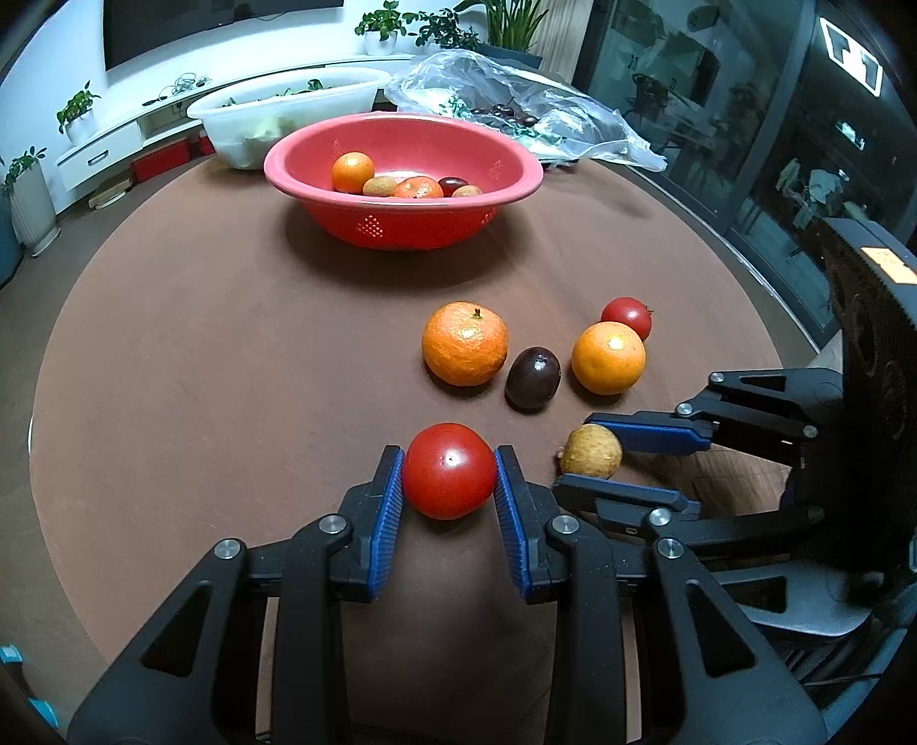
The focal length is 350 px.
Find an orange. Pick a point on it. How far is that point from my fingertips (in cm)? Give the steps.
Where the fingertips would meet: pixel (447, 460), depth ≈ 13.1 cm
Orange: pixel (466, 340), depth ≈ 14.9 cm
Ahead = object depth − fingertip depth = 14.9 − 13.1 = 1.8 cm
Right of the fingertips ≈ 0.8 cm
Down from the fingertips ≈ -4.6 cm
Total distance = √(ahead² + right² + down²) = √(1.8² + 0.8² + (-4.6)²) = 5.0 cm
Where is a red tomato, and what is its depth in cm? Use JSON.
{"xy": [450, 466], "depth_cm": 9.9}
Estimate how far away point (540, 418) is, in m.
0.167
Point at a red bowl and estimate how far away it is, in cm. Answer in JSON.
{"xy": [406, 146], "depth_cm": 27.8}
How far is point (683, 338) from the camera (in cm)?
22.0
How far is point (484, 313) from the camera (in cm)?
15.8
